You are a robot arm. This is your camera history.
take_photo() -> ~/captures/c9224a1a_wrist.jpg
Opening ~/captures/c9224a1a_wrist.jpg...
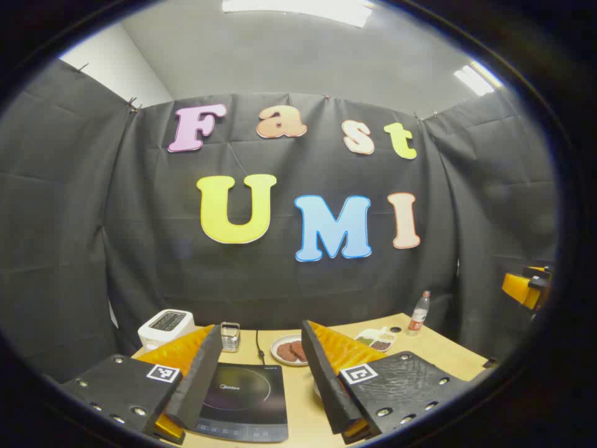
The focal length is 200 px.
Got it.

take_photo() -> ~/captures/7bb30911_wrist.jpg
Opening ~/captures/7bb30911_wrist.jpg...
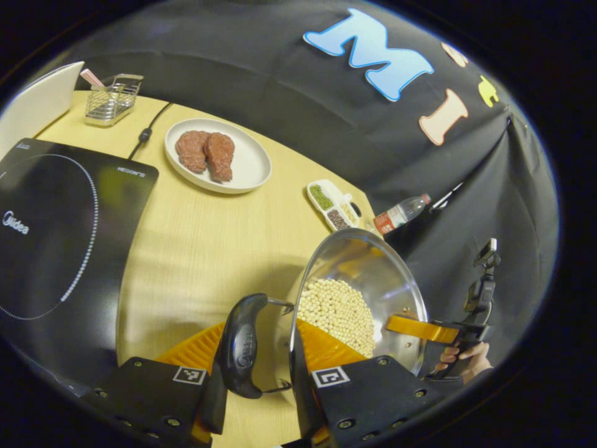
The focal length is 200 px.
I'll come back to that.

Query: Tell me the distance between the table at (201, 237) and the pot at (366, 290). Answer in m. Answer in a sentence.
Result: The distance from the table at (201, 237) to the pot at (366, 290) is 0.26 m.
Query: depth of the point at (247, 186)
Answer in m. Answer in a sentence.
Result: Judging by eye, the point at (247, 186) is 0.31 m from the camera.
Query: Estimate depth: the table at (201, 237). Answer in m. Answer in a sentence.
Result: Relative to the camera, the table at (201, 237) sits at a depth of 0.24 m.
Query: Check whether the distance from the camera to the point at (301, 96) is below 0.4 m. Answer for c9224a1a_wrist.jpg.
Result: No
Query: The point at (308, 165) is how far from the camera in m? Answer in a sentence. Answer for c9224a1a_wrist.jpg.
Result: The estimated depth of the point at (308, 165) from the camera is 0.92 m.
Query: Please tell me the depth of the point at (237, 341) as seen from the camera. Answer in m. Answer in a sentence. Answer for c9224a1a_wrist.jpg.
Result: The point at (237, 341) is at a depth of 0.61 m.
